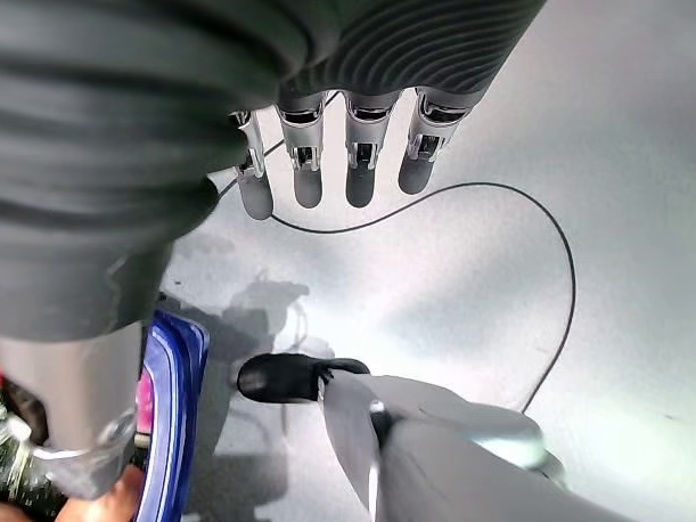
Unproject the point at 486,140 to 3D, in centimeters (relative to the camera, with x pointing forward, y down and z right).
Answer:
(66.0, -21.0, 24.2)

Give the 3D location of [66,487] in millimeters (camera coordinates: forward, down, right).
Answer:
(76, 52, -65)

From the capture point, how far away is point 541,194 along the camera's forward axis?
654 millimetres

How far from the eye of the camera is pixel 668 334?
24.92 inches

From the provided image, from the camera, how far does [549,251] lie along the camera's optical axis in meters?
0.63

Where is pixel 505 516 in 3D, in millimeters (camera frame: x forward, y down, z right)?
(100, 72, 44)

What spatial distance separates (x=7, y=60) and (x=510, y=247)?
662 mm

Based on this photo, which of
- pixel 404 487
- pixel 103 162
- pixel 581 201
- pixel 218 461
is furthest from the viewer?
pixel 581 201

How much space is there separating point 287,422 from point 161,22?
544 mm

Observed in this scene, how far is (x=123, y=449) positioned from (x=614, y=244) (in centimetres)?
77.5

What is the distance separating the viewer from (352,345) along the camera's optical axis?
0.54m

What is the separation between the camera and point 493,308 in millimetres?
590

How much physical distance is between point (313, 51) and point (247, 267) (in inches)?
20.16

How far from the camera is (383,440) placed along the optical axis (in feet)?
0.57

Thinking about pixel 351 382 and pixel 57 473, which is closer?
pixel 57 473

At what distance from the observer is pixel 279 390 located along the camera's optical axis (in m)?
0.47

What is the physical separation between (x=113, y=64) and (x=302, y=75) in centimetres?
4.5

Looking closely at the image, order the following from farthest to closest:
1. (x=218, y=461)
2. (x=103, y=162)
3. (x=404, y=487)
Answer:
(x=218, y=461), (x=404, y=487), (x=103, y=162)

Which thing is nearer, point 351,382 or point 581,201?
point 351,382

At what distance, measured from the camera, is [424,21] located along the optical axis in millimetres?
65

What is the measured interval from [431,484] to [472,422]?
0.212ft

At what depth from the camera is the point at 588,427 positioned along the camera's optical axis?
0.57 meters
